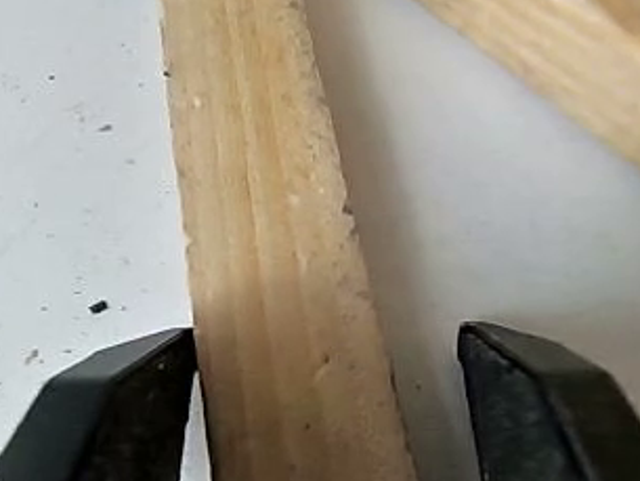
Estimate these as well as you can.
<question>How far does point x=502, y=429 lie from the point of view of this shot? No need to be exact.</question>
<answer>8 cm</answer>
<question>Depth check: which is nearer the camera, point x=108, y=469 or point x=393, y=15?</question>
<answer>Point x=108, y=469</answer>
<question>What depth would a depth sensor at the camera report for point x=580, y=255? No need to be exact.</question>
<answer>11 cm</answer>
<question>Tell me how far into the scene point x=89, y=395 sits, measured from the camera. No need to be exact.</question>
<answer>7 cm</answer>
